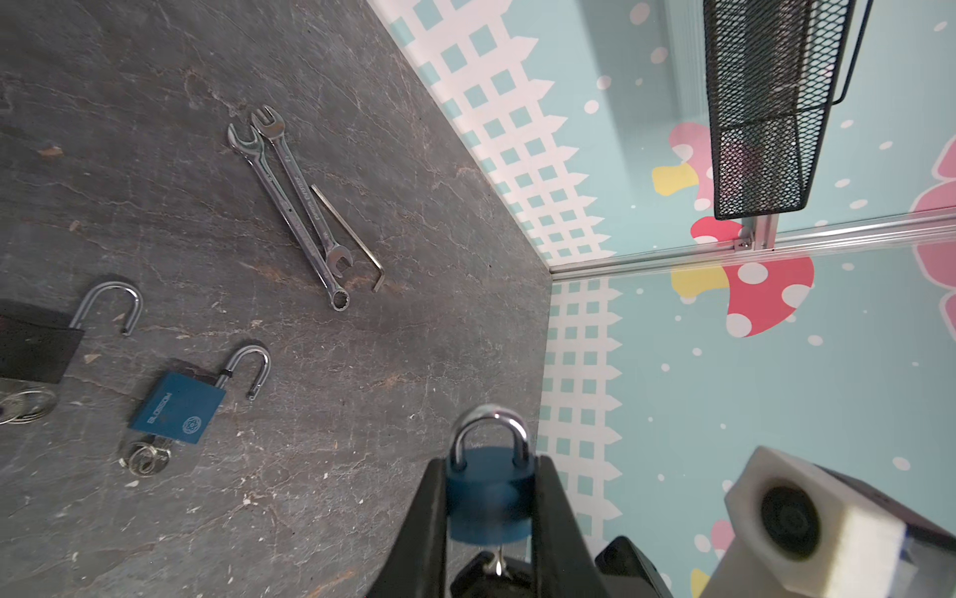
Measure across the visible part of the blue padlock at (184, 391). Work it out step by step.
Real size ~ 4.0 cm
Edges: (170, 372), (208, 422)
Apparent size = sqrt((208 - 170)**2 + (422 - 372)**2) = 63 px
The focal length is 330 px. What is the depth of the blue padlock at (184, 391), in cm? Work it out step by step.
Depth = focal length * real size / apparent size = 330 * 4.0 / 63 = 21.0 cm
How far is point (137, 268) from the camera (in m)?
0.215
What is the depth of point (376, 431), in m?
0.358
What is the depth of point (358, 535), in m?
0.330
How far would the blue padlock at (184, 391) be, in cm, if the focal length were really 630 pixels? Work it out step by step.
Depth = focal length * real size / apparent size = 630 * 4.0 / 63 = 40.0 cm
